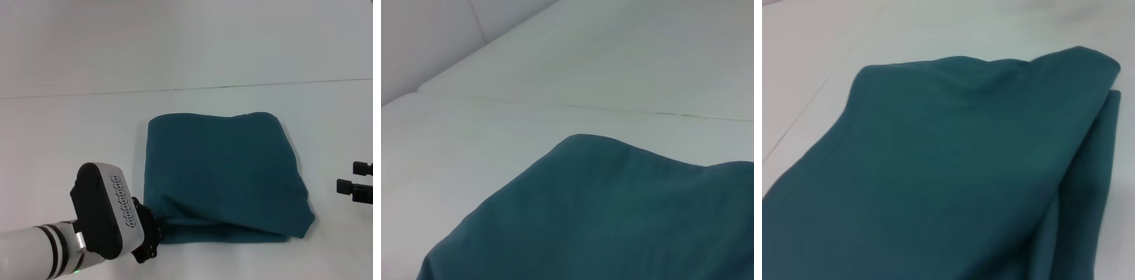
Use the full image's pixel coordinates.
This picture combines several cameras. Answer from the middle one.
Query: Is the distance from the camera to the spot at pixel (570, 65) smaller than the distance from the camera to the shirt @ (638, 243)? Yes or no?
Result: no
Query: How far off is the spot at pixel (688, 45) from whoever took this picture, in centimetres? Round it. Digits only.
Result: 75
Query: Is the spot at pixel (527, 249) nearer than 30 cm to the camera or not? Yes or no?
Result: no
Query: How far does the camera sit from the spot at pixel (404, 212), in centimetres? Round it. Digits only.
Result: 59
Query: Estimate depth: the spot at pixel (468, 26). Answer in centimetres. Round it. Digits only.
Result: 107
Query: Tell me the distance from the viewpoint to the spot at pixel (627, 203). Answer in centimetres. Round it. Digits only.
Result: 40
